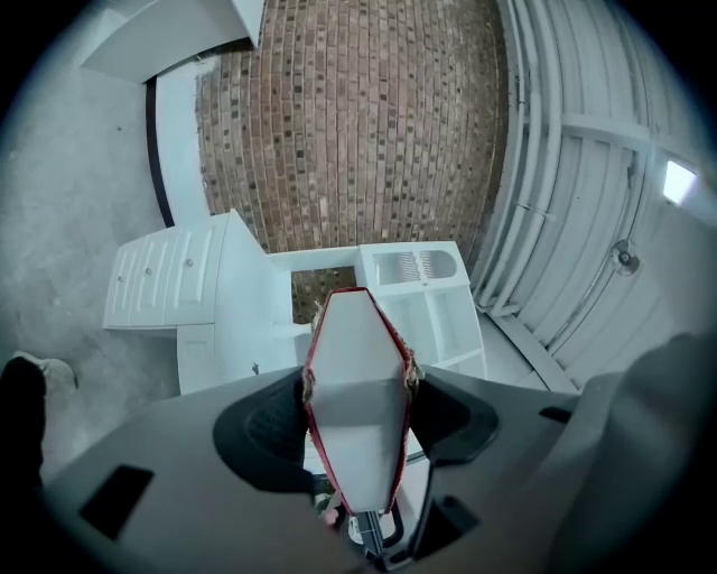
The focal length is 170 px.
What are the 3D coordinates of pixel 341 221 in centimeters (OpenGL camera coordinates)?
(-11.8, 43.1, -110.4)

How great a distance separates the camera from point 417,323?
1026 millimetres

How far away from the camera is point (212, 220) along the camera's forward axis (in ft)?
1.629

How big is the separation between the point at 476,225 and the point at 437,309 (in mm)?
906

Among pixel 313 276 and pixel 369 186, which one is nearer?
pixel 369 186

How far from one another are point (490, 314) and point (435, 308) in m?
0.947

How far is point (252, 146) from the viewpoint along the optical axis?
28.38 inches

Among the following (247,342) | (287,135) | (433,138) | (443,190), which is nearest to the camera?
(247,342)

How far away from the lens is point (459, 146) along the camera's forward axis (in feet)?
2.959

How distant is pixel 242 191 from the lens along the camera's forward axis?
0.853m

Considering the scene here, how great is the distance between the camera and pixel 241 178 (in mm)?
810

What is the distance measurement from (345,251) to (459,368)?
110.3 cm

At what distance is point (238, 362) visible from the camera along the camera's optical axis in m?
0.476

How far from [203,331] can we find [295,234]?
86.3 cm

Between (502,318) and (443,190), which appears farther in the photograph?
(502,318)

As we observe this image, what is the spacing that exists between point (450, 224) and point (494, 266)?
0.666 m

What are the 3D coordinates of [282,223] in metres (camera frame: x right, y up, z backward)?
(-0.500, 0.406, -1.032)

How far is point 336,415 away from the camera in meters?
0.066

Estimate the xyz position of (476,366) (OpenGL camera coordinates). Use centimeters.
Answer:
(74.3, -51.2, -88.0)

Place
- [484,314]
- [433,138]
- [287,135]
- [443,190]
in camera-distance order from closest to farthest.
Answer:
[287,135]
[433,138]
[443,190]
[484,314]

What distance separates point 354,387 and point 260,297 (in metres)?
0.823

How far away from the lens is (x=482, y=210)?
123.8 cm

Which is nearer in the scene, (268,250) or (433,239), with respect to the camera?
(268,250)
